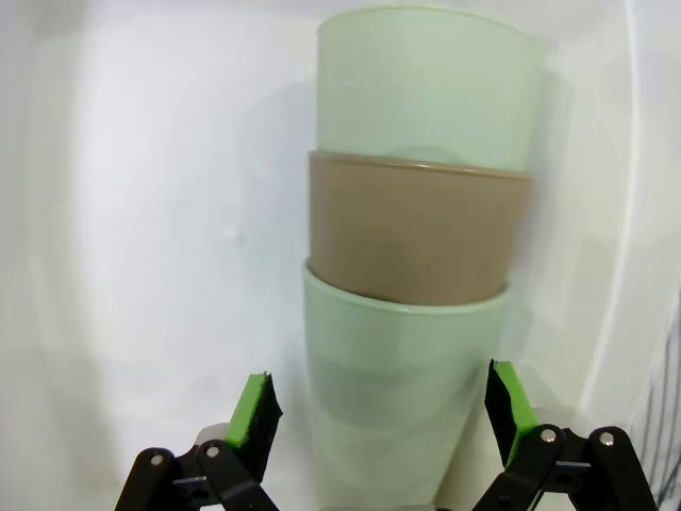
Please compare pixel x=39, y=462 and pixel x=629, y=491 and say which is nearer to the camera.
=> Pixel x=629, y=491.
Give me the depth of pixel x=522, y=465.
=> 3.0 in.
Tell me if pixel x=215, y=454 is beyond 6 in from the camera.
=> No.
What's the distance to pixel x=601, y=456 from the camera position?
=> 2.9 in.
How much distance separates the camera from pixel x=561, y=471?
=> 3.1 in.
